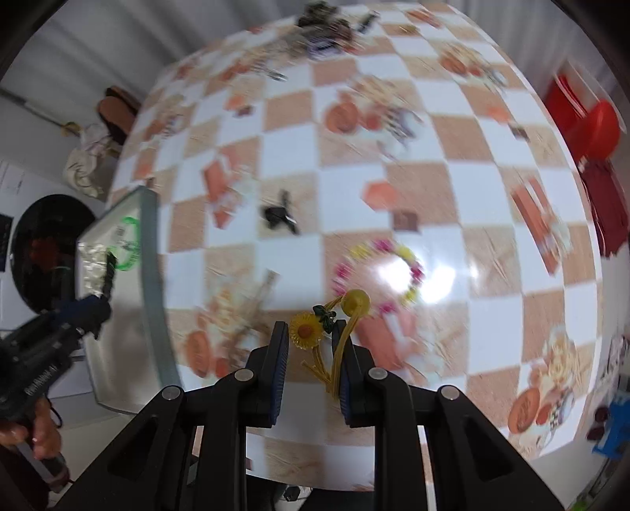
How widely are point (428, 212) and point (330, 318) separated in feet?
0.449

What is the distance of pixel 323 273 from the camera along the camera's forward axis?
208 mm

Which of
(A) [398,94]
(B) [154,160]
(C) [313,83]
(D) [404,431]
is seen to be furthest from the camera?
(B) [154,160]

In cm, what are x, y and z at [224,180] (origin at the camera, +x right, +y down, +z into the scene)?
(-9.6, -10.1, 25.3)

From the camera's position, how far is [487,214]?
17.4 cm

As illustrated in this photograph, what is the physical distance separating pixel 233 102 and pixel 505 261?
1.253 ft

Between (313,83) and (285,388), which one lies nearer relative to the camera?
(285,388)

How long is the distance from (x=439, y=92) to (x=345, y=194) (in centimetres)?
18.8

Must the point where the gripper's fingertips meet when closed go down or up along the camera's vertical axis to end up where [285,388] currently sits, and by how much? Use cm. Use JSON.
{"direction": "down", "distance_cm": 7.4}

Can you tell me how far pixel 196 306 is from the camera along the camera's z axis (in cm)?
23.9

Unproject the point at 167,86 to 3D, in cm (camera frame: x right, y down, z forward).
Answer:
(-30.7, -39.8, 34.8)

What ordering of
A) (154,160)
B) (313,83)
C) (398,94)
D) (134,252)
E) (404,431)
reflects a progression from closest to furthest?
(404,431) → (398,94) → (313,83) → (134,252) → (154,160)

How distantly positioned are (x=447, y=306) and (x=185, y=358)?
270 mm

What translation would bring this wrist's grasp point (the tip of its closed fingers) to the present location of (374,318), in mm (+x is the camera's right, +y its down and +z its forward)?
(53, 5, 62)

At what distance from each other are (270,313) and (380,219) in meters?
0.129

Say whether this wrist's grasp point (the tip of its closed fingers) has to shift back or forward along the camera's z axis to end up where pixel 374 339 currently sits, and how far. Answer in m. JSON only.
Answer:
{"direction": "forward", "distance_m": 0.060}

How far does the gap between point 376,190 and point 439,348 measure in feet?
0.489

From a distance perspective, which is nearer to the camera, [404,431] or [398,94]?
[404,431]

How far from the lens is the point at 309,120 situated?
9.27 inches

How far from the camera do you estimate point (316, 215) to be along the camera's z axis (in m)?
0.217

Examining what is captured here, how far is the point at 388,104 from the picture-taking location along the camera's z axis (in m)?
0.214

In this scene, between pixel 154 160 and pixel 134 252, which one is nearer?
pixel 134 252

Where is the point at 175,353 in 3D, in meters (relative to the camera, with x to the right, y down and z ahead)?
(-0.155, 0.099, 0.240)

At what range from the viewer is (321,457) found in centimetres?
18.1

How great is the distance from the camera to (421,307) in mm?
182

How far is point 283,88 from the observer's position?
0.255 metres

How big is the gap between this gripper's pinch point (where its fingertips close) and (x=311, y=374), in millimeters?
88
